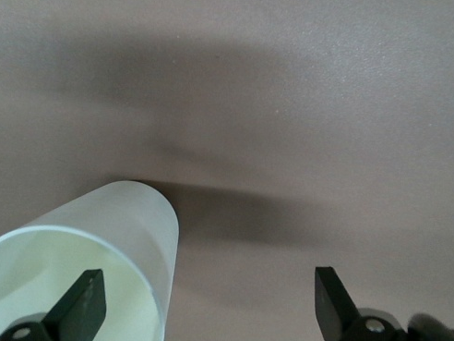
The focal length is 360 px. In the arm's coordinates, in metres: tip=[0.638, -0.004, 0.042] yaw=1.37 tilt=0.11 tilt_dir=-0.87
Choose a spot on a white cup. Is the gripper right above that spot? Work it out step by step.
White cup: at (118, 229)
Spot straight below the gripper: (218, 230)
Error right in the picture: about -0.032 m
Error up in the picture: about 0.031 m
Picture right, in the arm's axes = (cos(yaw), sin(yaw)) = (cos(1.37), sin(1.37)) = (0.199, 0.980)
Picture up, in the arm's axes = (-sin(yaw), cos(yaw)) = (-0.980, 0.199)
Move = error right * picture right + error up * picture up = -0.032 * (0.199, 0.980) + 0.031 * (-0.980, 0.199) = (-0.037, -0.025) m
New position = tip + move = (0.638, -0.004) + (-0.037, -0.025) = (0.601, -0.029) m
Length of the move = sqrt((-0.037)^2 + (-0.025)^2) = 0.045 m
Lined up (within 0.02 m)? 0.045 >= 0.02, so no
